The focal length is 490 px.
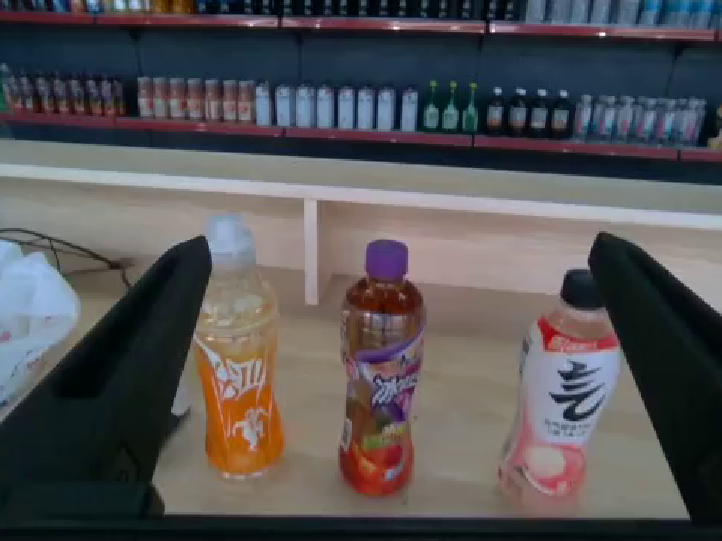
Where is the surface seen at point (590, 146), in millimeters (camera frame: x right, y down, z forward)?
(953, -514, 2007)

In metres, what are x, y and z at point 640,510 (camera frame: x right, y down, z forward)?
(0.226, 0.194, 0.390)

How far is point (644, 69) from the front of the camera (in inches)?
80.68

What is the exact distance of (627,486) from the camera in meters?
0.411

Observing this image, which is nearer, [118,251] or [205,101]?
[118,251]

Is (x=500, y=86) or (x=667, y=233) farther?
(x=500, y=86)

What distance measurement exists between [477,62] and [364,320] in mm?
2142

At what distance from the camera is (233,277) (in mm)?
356

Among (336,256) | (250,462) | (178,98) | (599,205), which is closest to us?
(250,462)

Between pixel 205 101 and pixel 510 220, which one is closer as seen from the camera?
pixel 510 220

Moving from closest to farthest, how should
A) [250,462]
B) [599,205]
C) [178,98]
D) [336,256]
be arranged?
[250,462], [599,205], [336,256], [178,98]

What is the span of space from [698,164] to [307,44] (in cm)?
180.3

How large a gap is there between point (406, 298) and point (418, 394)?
8.92 inches

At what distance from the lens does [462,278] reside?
721mm

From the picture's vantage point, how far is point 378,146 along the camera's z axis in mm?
2247

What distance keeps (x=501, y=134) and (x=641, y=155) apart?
570 millimetres

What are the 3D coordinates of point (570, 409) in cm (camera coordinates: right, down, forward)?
(13.9, 9.2, 32.0)

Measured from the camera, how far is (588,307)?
0.925ft

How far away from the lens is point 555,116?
2.028 metres

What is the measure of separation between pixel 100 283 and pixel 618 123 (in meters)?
2.019

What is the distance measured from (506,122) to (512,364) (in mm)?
1762

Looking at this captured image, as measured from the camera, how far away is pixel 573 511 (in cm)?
38.9

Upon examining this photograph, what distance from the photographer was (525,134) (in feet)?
6.882
